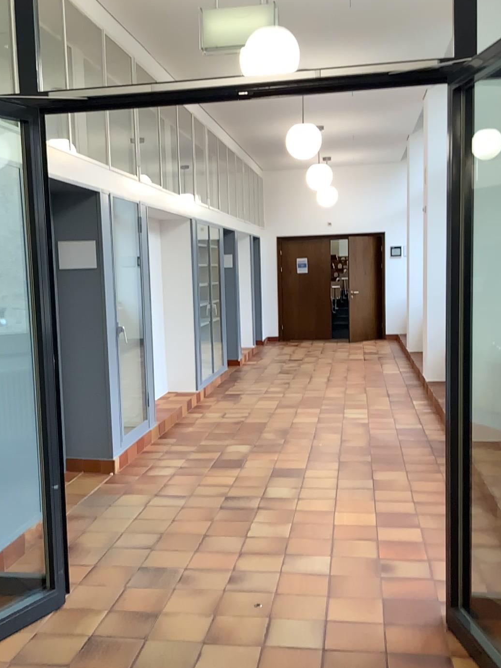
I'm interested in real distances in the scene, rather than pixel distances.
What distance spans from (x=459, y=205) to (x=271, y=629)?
6.29 ft

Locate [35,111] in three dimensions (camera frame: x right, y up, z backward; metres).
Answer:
(-0.96, 0.99, -3.42)

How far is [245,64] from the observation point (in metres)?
3.33

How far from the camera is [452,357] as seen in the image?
10.6ft

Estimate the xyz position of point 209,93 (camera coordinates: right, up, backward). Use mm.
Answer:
(-182, 1064, -3429)

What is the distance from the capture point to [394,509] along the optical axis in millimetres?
4789

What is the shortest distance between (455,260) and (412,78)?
2.50 ft

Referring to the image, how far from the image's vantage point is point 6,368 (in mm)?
4106

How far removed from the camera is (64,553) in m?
3.71

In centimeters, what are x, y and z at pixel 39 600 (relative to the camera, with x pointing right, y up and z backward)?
(-95, -120, -342)

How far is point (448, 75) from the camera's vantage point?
3.12 metres

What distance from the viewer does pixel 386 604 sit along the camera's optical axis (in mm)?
3477

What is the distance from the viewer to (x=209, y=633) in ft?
10.6

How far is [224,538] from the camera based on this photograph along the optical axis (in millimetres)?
4337
